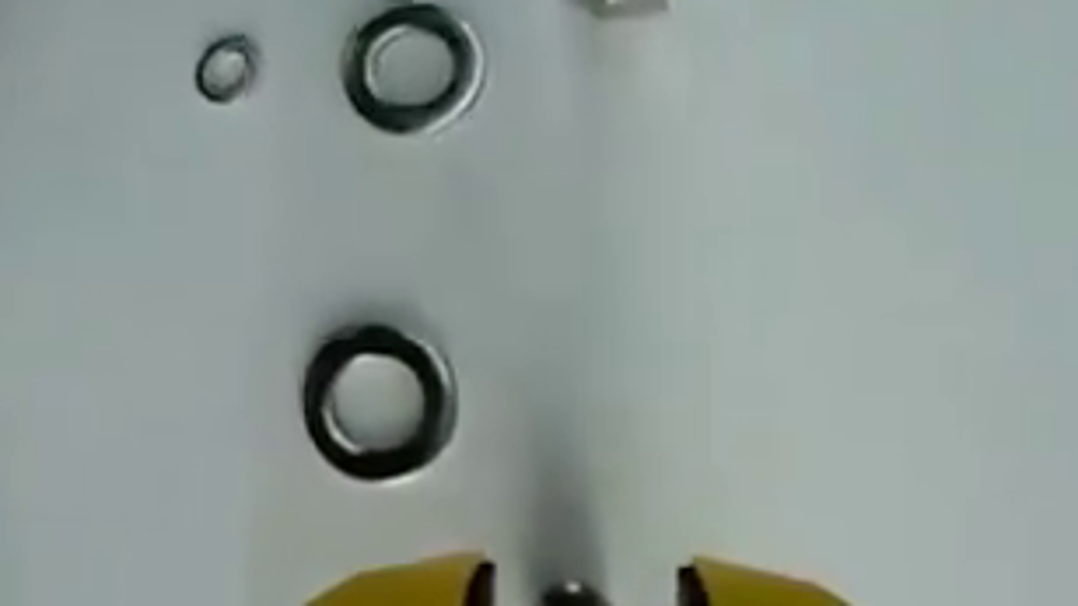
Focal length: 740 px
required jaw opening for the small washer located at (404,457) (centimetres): 4
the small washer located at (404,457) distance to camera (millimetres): 156
